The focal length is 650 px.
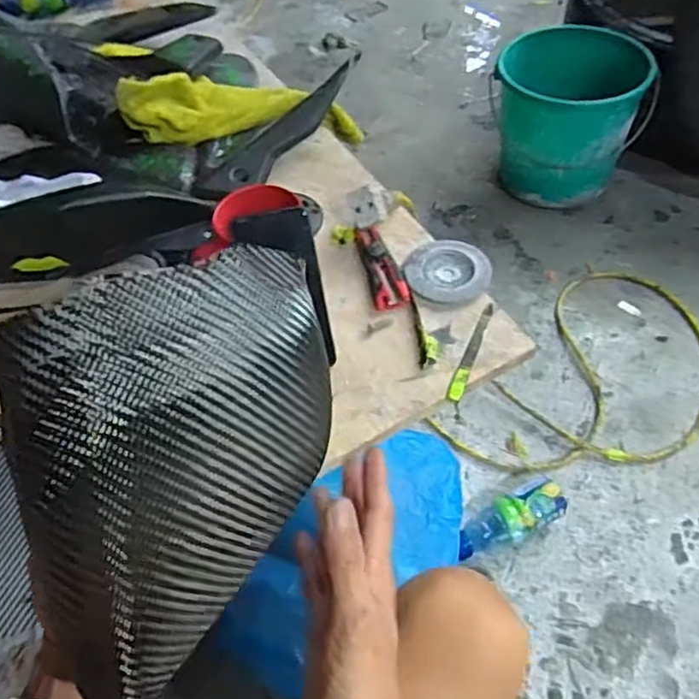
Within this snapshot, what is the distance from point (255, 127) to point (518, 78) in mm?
589

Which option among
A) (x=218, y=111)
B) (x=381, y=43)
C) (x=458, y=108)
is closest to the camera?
(x=218, y=111)

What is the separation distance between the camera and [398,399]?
0.643m

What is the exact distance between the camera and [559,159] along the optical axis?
1199mm

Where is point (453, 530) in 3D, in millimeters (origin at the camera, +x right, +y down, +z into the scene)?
(137, 239, 856)

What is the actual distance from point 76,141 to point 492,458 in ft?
2.389

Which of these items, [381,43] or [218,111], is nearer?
[218,111]

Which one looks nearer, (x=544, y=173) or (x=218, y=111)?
(x=218, y=111)

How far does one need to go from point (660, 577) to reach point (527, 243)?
659 millimetres

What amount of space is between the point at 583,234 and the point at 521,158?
0.195 metres

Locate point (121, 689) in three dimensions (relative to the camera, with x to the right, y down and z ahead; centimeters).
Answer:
(-11.1, 16.6, 32.0)

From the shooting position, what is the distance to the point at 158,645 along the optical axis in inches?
12.99

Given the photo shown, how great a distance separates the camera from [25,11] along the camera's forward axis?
1102mm

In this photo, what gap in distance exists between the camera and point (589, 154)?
1192 millimetres

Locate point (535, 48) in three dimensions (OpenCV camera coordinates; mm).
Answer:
(344, -559, 1192)

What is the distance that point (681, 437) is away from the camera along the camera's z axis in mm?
979

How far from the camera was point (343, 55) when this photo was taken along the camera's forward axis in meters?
1.744

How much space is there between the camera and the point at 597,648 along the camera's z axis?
0.830m

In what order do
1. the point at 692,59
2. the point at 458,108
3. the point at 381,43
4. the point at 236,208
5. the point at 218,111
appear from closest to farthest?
the point at 236,208
the point at 218,111
the point at 692,59
the point at 458,108
the point at 381,43

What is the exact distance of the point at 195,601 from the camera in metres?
0.335

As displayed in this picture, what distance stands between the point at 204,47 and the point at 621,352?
81.7 centimetres

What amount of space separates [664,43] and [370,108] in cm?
67.0

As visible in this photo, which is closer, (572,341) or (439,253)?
(439,253)
